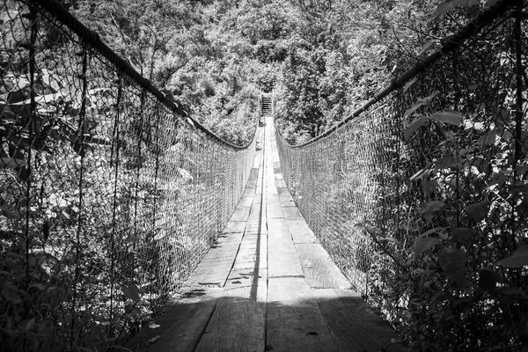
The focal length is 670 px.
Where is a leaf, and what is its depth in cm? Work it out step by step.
Position in the image: (453, 264)
Opposite edges: (445, 247), (463, 286)
Apparent size = √((463 − 445)² + (286 − 247)²) = 43 px
Real size ≈ 12.7 cm
Distance from the camera = focal length × real size / apparent size = 670 × 12.7 / 43 = 197.9 cm
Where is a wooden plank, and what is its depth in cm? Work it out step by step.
Position in the image: (282, 251)
Opposite edges: (273, 218), (288, 275)
Apparent size = √((288 − 273)² + (275 − 218)²) = 59 px
Real size ≈ 40.6 cm
Distance from the camera = focal length × real size / apparent size = 670 × 40.6 / 59 = 461.1 cm
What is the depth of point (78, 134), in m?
2.309
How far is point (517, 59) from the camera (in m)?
1.989
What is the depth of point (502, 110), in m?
2.021
